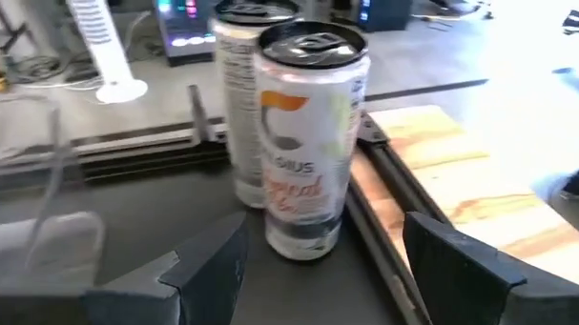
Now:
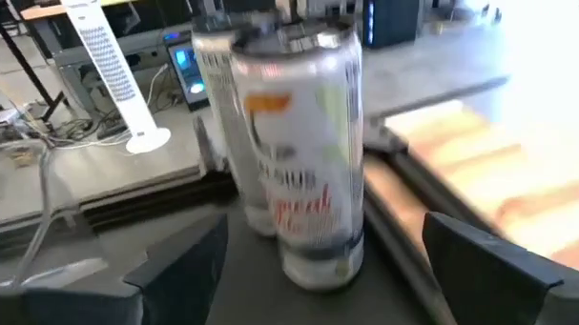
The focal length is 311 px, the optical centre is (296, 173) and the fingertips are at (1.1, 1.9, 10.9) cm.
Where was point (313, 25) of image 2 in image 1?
[332, 39]
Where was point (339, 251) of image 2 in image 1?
[320, 230]
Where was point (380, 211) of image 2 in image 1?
[356, 197]
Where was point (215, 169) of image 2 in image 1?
[207, 139]
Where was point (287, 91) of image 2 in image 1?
[302, 95]
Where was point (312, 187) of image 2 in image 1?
[308, 175]
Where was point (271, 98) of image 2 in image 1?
[287, 99]
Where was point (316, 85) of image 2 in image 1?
[327, 94]
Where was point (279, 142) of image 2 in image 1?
[287, 135]
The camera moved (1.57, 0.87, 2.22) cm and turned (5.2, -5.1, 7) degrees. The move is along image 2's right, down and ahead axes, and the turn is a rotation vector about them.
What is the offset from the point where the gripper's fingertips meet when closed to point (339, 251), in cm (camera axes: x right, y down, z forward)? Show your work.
Match in image 1: (320, 230)
Lens distortion: small
With the camera's turn undone = (320, 230) rotated by (-5.2, 5.1, -7) degrees = (358, 255)
Disparity in x = 358 − 339 = 19 px
Pixels from centre = 358 − 296 = 62 px
Depth = (focal length × move right − pixels from centre × move ahead) ÷ disparity = (311 × 1.57 − 62 × 2.22) ÷ 19 = (488.27 − 137.64) ÷ 19 = 350.63 ÷ 19 = 18.5 cm
Right of the camera = (x − centre x) × depth ÷ focal length = (339 − 296) × 18.5 ÷ 311 = 2.6 cm
Down from the camera = (y − centre y) × depth ÷ focal length = (251 − 173) × 18.5 ÷ 311 = 4.6 cm
From the fingertips = (right, down, depth) − fingertips = (2.6, 4.6, 18.5) − (1.1, 1.9, 10.9) = (1.5, 2.7, 7.6) cm
Would the fingertips close on that exact spot? no
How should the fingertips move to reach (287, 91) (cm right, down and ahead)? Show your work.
Match in image 1: (302, 95)
Lens distortion: small
With the camera's turn undone = (302, 95) rotated by (-5.2, 5.1, -7) degrees = (322, 122)
Disparity in x = 322 − 287 = 35 px
Pixels from centre = 322 − 296 = 26 px
Depth = (focal length × move right − pixels from centre × move ahead) ÷ disparity = (311 × 1.57 − 26 × 2.22) ÷ 35 = (488.27 − 57.72) ÷ 35 = 430.55 ÷ 35 = 12.3 cm
Right of the camera = (x − centre x) × depth ÷ focal length = (287 − 296) × 12.3 ÷ 311 = -0.4 cm
Down from the camera = (y − centre y) × depth ÷ focal length = (91 − 173) × 12.3 ÷ 311 = -3.2 cm
From the fingertips = (right, down, depth) − fingertips = (-0.4, -3.2, 12.3) − (1.1, 1.9, 10.9) = (-1.5, -5.1, 1.4) cm
Would the fingertips close on that exact spot? no
